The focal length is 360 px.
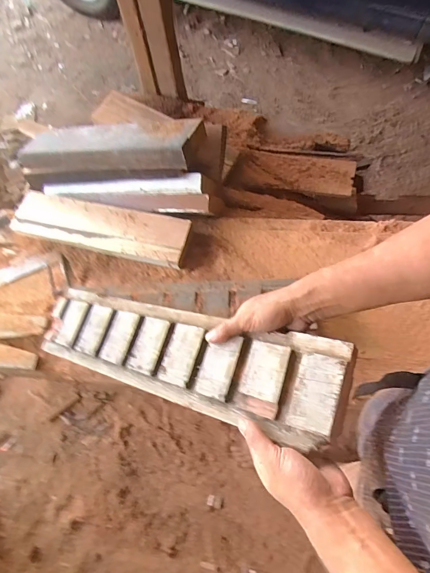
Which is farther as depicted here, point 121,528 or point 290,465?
point 121,528

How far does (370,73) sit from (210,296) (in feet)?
6.644

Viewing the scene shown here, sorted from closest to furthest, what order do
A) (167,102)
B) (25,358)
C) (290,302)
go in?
(290,302) < (25,358) < (167,102)

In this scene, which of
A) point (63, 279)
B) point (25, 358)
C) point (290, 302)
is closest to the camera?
point (290, 302)

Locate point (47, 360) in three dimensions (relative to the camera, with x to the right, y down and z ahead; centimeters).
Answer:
(-35.9, 16.0, 78.2)

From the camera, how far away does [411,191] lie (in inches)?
73.17

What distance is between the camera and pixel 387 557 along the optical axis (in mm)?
323

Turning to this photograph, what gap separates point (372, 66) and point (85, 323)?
7.485ft

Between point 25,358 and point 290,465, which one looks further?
point 25,358

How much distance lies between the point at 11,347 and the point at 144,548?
83.3 centimetres

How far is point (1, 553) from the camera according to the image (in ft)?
3.848

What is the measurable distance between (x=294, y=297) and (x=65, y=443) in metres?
1.188

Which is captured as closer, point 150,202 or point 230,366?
point 230,366

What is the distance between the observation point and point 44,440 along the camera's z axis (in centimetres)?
130.8

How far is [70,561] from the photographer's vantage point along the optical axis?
116.0 cm

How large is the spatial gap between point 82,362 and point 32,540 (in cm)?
95.5

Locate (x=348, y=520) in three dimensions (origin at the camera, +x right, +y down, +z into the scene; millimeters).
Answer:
(129, 225, 352)

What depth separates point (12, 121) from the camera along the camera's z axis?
82.34 inches

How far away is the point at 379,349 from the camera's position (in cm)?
71.3

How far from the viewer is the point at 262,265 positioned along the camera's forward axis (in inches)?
32.50

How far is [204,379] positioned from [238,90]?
2.071 m

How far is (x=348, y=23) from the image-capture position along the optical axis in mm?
1820

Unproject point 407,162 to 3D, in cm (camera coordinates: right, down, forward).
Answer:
(97.6, -63.2, 185.3)
